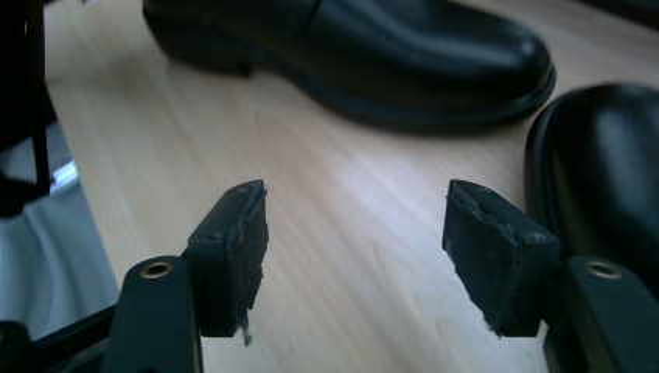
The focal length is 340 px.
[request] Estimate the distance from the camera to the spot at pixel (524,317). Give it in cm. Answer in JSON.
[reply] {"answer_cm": 7.3}
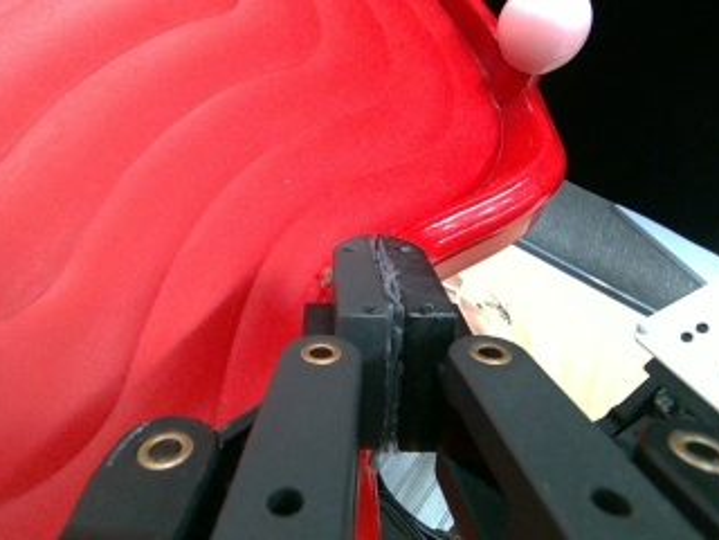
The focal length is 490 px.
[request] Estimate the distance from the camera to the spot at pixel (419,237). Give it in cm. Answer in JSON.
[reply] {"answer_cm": 13.6}
